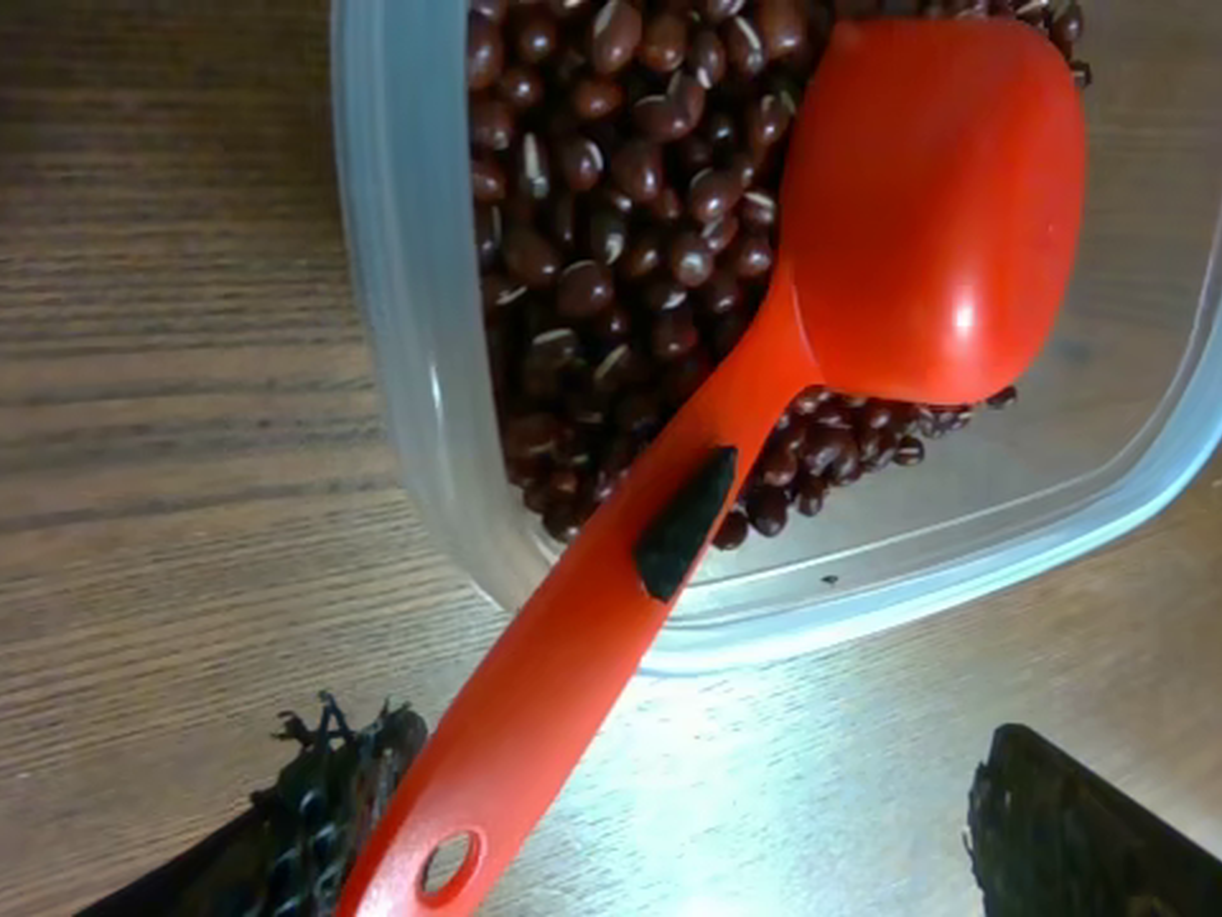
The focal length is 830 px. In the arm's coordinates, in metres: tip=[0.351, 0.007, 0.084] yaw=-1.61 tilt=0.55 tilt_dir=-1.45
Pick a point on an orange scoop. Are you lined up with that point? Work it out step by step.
Orange scoop: at (935, 166)
Where the gripper would land: (646, 681)
Gap right in the picture ≈ 0.042 m
Gap up in the picture ≈ 0.064 m
Picture right, in the arm's axes = (cos(yaw), sin(yaw)) = (cos(-1.61), sin(-1.61)) = (-0.039, -0.999)
Picture up, in the arm's axes = (-sin(yaw), cos(yaw)) = (0.999, -0.039)
Move = gap right * picture right + gap up * picture up = 0.042 * (-0.039, -0.999) + 0.064 * (0.999, -0.039) = (0.062, -0.044) m
New position = tip + move = (0.351, 0.007) + (0.062, -0.044) = (0.413, -0.037) m
Length of the move = sqrt(0.062^2 + (-0.044)^2) = 0.076 m
Lined up (within 0.02 m)? 0.076 >= 0.02, so no
